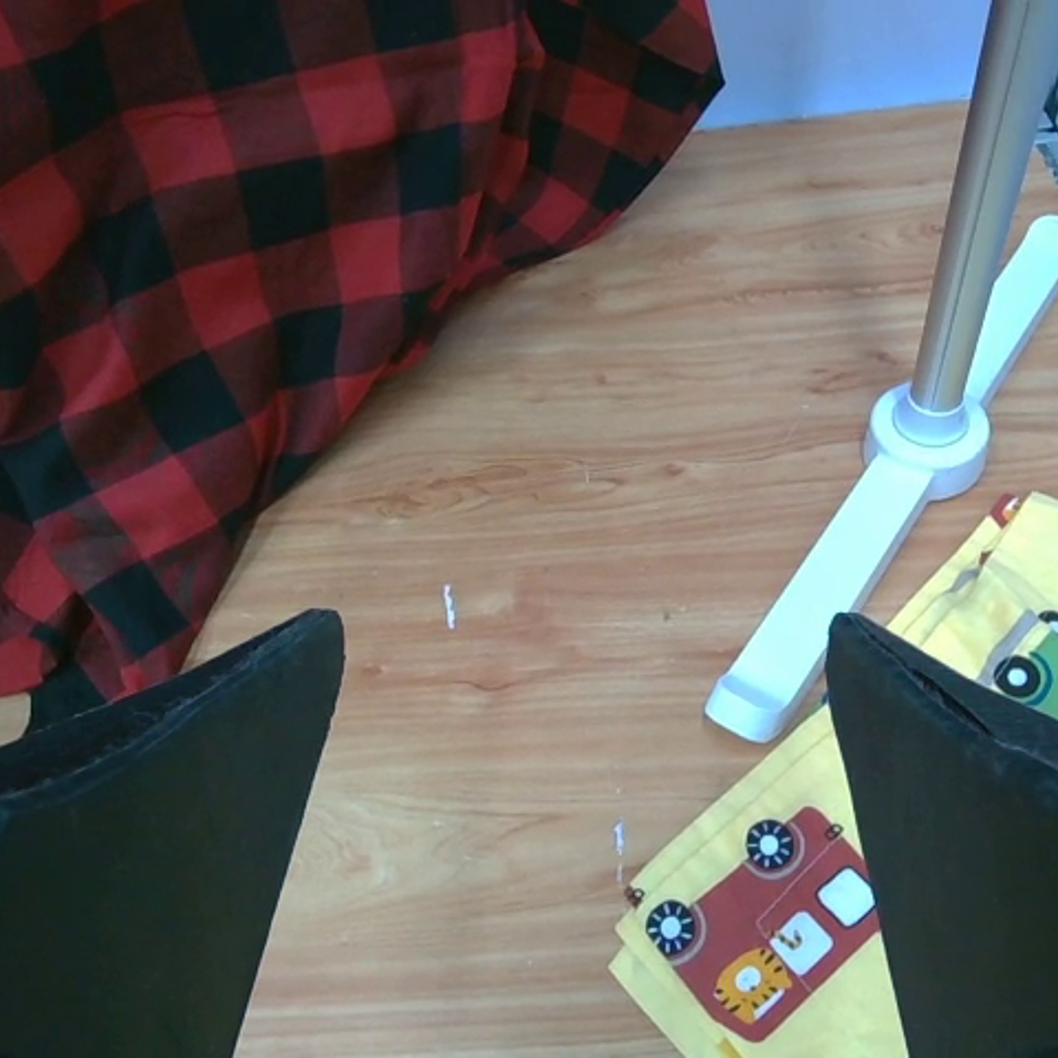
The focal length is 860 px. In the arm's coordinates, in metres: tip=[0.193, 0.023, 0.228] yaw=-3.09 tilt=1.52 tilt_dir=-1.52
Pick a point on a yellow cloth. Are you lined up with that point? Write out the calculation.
Yellow cloth: pixel (1052, 607)
Going straight down, the gripper lands at: (674, 924)
Error right in the picture ≈ 0.170 m
Error up in the picture ≈ 0.120 m
Picture right, in the arm's axes = (cos(yaw), sin(yaw)) = (cos(-3.09), sin(-3.09)) = (-0.999, -0.052)
Picture up, in the arm's axes = (-sin(yaw), cos(yaw)) = (0.052, -0.999)
Move = error right × picture right + error up × picture up = 0.170 × (-0.999, -0.052) + 0.120 × (0.052, -0.999) = (-0.164, -0.129) m
Goal = tip + move = (0.193, 0.023) + (-0.164, -0.129) = (0.029, -0.106) m
Distance to move = √((-0.164)² + (-0.129)²) = 0.209 m
Lined up (within 0.02 m)? 0.209 ≥ 0.02, so no
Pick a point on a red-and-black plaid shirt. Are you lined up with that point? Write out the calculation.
Red-and-black plaid shirt: pixel (206, 219)
Going straight down, the gripper lands at: (674, 924)
Error right in the picture ≈ -0.198 m
Error up in the picture ≈ 0.283 m
Picture right, in the arm's axes = (cos(yaw), sin(yaw)) = (cos(-3.09), sin(-3.09)) = (-0.999, -0.052)
Picture up, in the arm's axes = (-sin(yaw), cos(yaw)) = (0.052, -0.999)
Move = error right × picture right + error up × picture up = -0.198 × (-0.999, -0.052) + 0.283 × (0.052, -0.999) = (0.213, -0.272) m
Goal = tip + move = (0.193, 0.023) + (0.213, -0.272) = (0.406, -0.249) m
Distance to move = √(0.213² + (-0.272)²) = 0.345 m
Lined up (within 0.02 m)? 0.345 ≥ 0.02, so no
